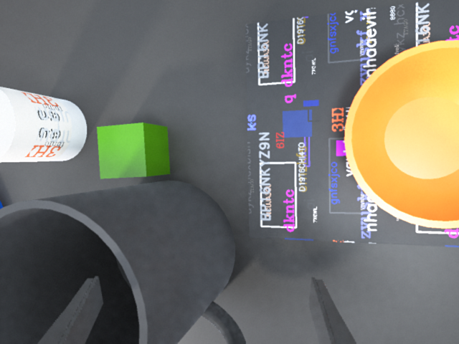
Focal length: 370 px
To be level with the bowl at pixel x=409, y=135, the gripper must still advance 7cm.
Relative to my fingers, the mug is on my left.
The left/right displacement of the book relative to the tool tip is 5cm right.
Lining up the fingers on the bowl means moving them 10cm right and 3cm up.
